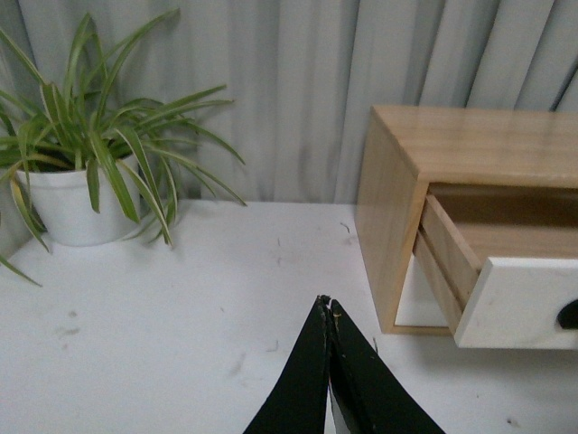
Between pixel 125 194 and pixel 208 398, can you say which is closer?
pixel 208 398

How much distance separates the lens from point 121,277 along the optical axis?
505 millimetres

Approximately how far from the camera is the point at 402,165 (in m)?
0.374

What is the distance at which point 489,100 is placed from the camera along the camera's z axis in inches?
22.45

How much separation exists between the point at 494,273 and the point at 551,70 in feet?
1.632

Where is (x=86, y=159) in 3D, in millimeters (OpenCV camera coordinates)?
(-296, -91, 522)

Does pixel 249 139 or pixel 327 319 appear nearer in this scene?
pixel 327 319

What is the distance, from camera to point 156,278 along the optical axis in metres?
0.506

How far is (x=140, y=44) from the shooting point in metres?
0.566

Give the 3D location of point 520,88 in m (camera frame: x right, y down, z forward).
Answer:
(0.361, -0.209, 0.557)

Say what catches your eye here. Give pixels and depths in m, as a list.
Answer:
- white pot [78, 202]: 0.511 m

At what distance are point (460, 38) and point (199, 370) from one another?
0.579 metres

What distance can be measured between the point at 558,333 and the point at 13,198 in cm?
62.9

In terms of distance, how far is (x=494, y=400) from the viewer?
0.365 m

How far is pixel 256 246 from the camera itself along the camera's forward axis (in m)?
0.582

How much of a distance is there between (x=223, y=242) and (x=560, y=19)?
0.593m

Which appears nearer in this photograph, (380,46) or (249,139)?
(380,46)

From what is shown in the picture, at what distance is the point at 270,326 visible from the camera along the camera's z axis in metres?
0.437
